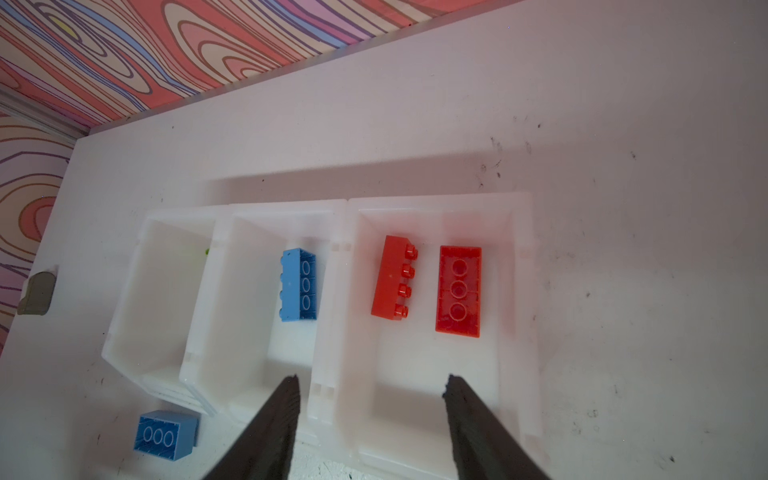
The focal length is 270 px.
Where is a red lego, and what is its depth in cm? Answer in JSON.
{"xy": [457, 319], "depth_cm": 20.5}
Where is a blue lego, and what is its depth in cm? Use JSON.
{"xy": [300, 294], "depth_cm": 24.8}
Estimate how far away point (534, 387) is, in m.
0.137
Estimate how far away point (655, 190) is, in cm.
20.2
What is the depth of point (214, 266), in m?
0.234
